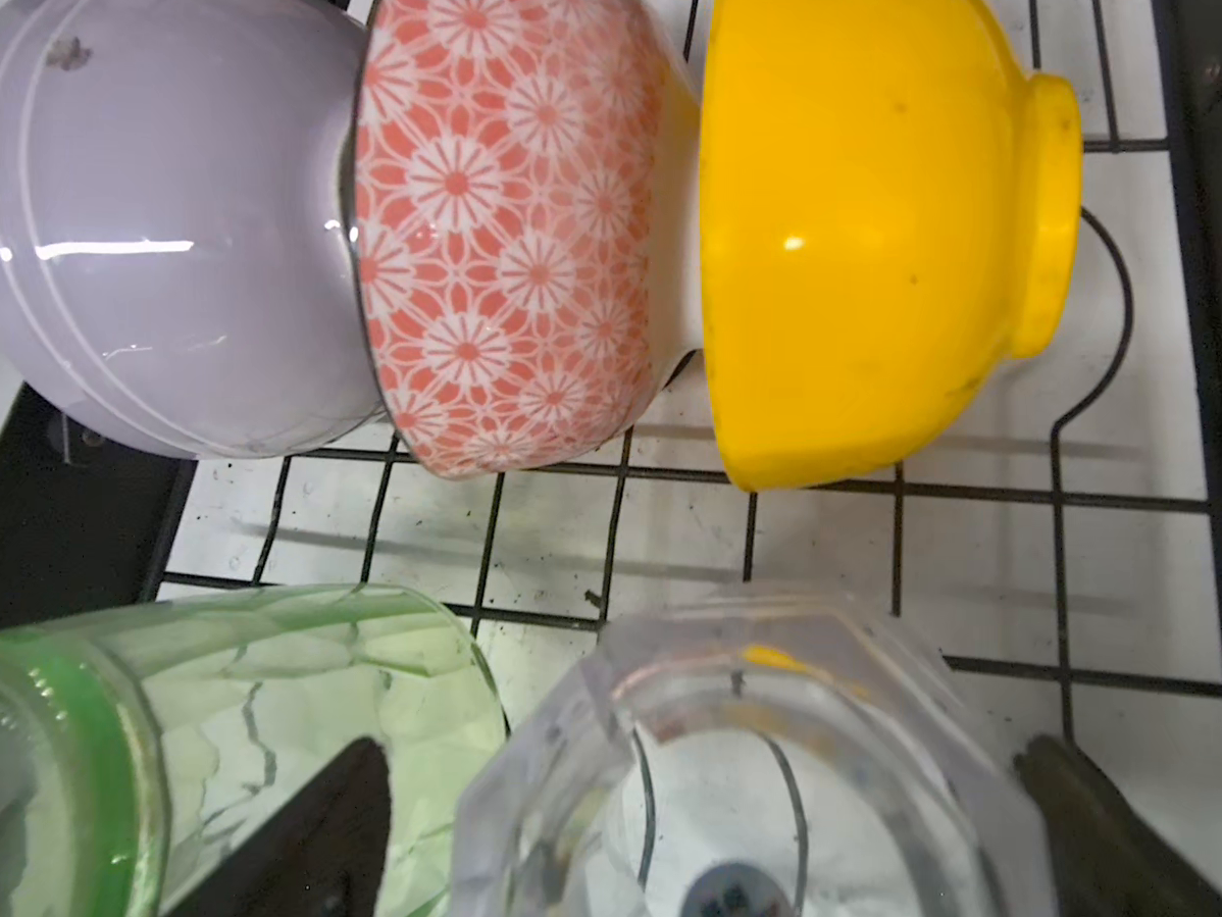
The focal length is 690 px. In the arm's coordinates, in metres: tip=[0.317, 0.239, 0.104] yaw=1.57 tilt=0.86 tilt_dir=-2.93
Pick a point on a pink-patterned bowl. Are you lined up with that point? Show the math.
Pink-patterned bowl: pixel (525, 152)
Going straight down, the gripper lands at: (782, 717)
Gap right in the image: about -0.022 m
Gap up in the image: about 0.085 m
Image right, in the arm's axes = (cos(yaw), sin(yaw)) = (cos(1.57), sin(1.57)) = (0.001, 1.000)
Image up, in the arm's axes = (-sin(yaw), cos(yaw)) = (-1.000, 0.001)
Move = gap right * image right + gap up * image up = -0.022 * (0.001, 1.000) + 0.085 * (-1.000, 0.001) = (-0.085, -0.022) m
New position = tip + move = (0.317, 0.239) + (-0.085, -0.022) = (0.232, 0.217) m
Length of the move = sqrt((-0.085)^2 + (-0.022)^2) = 0.088 m
Lined up (within 0.02 m)? 0.088 >= 0.02, so no
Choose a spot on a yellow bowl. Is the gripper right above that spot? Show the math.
Yellow bowl: pixel (885, 148)
Going straight down, the gripper lands at: (782, 717)
Gap right in the image: about 0.034 m
Gap up in the image: about 0.078 m
Image right, in the arm's axes = (cos(yaw), sin(yaw)) = (cos(1.57), sin(1.57)) = (0.001, 1.000)
Image up, in the arm's axes = (-sin(yaw), cos(yaw)) = (-1.000, 0.001)
Move = gap right * image right + gap up * image up = 0.034 * (0.001, 1.000) + 0.078 * (-1.000, 0.001) = (-0.078, 0.034) m
New position = tip + move = (0.317, 0.239) + (-0.078, 0.034) = (0.239, 0.273) m
Length of the move = sqrt((-0.078)^2 + 0.034^2) = 0.085 m
Lined up (within 0.02 m)? 0.085 >= 0.02, so no
